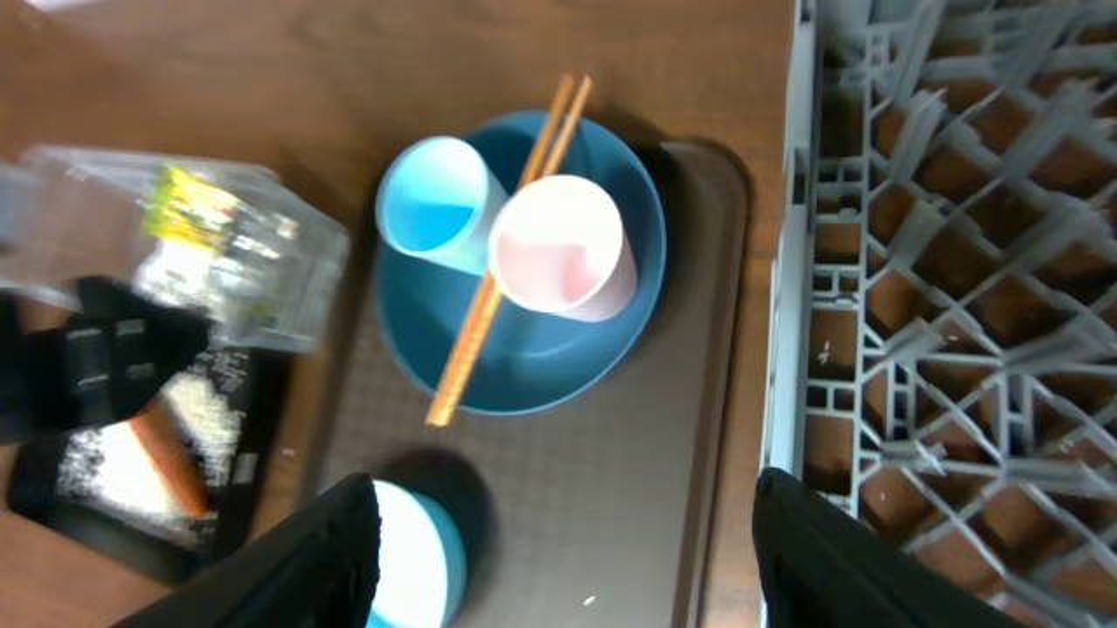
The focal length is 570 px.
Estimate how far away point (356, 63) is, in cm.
52.3
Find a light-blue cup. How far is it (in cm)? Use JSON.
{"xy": [440, 194], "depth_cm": 38.5}
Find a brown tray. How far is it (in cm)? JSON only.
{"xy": [571, 487], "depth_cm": 36.3}
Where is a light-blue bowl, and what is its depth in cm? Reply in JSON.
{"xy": [548, 354], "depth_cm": 38.7}
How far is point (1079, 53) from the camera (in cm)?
29.6
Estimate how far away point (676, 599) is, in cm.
32.6
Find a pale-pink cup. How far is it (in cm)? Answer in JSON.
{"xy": [561, 253], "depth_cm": 36.3}
